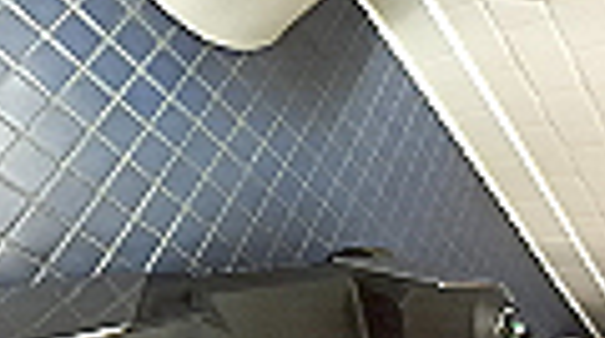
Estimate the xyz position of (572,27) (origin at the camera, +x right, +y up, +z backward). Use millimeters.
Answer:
(411, 216, -756)

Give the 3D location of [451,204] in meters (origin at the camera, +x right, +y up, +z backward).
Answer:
(0.313, -0.077, -0.998)

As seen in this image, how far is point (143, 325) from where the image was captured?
27.4cm

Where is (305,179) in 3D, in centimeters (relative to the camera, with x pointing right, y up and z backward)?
(0.3, -1.7, -72.7)

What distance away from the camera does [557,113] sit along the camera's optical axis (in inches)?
35.08

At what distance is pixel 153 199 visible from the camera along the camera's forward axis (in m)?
0.557

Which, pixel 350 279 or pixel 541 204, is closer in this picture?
pixel 350 279

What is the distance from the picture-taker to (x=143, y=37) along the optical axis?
582 mm

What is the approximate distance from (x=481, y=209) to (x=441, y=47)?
1.348 ft

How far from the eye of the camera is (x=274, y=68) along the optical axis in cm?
71.6

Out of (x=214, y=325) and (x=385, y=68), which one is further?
(x=385, y=68)

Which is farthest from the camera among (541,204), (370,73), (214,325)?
(541,204)

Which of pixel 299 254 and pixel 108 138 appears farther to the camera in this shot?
pixel 299 254

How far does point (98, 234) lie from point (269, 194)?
0.845 ft

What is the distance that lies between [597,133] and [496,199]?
29.1 centimetres

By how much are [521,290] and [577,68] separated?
0.608m

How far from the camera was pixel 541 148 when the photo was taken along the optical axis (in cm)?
97.0

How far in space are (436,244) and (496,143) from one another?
0.256 m

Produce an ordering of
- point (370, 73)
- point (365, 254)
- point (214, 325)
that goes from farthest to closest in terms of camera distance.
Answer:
point (370, 73)
point (365, 254)
point (214, 325)

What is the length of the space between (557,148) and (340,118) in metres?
0.464

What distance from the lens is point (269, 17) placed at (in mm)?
600

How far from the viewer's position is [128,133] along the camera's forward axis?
55.0 cm

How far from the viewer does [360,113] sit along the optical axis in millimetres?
837
